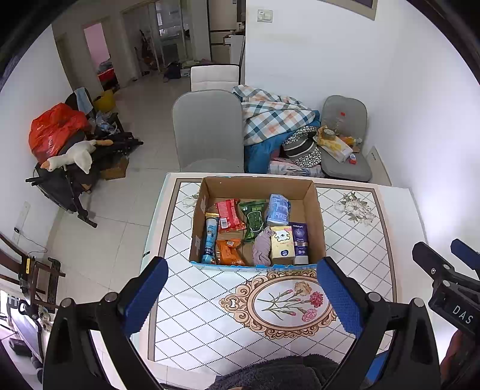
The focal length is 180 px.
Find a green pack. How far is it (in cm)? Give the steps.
Location: (254, 209)
Opposite edges: (252, 201), (257, 235)
Apparent size = sqrt((257 - 252)**2 + (235 - 201)**2) = 34 px
True size ~ 10.4 cm
Depth = focal length * true size / apparent size = 180 * 10.4 / 34 = 55.1 cm
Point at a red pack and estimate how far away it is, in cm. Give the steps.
Location: (230, 222)
Opposite edges: (227, 199), (232, 231)
Apparent size = sqrt((232 - 227)**2 + (231 - 199)**2) = 32 px
True size ~ 9.7 cm
Depth = focal length * true size / apparent size = 180 * 9.7 / 32 = 54.6 cm
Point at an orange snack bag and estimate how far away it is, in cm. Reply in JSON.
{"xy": [229, 255], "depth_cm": 46.2}
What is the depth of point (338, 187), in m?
0.641
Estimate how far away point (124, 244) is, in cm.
123.9
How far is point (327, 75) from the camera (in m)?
0.888
